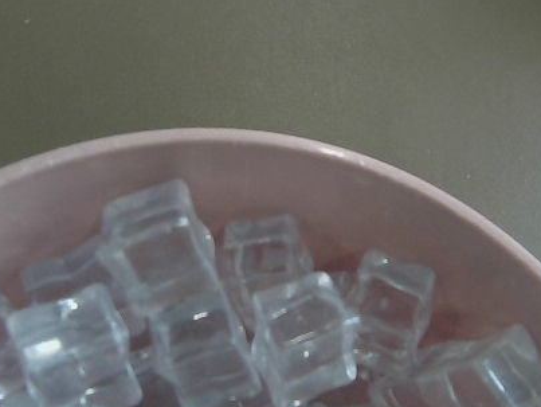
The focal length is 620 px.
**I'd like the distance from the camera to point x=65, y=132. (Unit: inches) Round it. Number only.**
10

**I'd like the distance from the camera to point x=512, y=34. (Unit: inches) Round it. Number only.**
11

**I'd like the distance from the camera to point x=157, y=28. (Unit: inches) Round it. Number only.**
10

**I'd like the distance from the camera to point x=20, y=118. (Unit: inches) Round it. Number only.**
10

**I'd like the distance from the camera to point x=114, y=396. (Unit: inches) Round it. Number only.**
6

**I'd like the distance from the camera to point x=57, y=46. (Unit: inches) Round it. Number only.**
10

